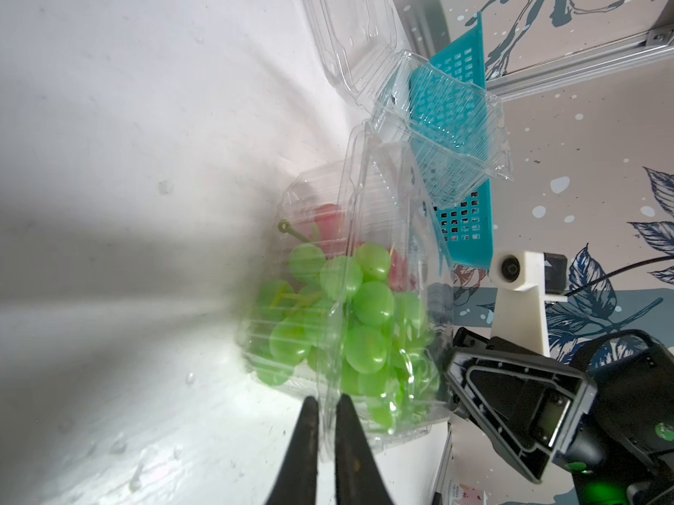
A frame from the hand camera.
Depth of point column 121, row 480 from the viewer? 8.9 centimetres
Do you think point column 565, row 273 or point column 611, row 36 is closer to the camera? point column 565, row 273
Is point column 652, row 280 or is point column 568, row 402 the farther one from the camera? point column 652, row 280
Estimate the real-world distance between point column 568, row 402 and point column 204, row 265. 21.1 centimetres
depth from camera for point column 204, row 265 11.6 centimetres
Tell me the distance from the viewpoint to point column 203, row 292. 11.6 centimetres
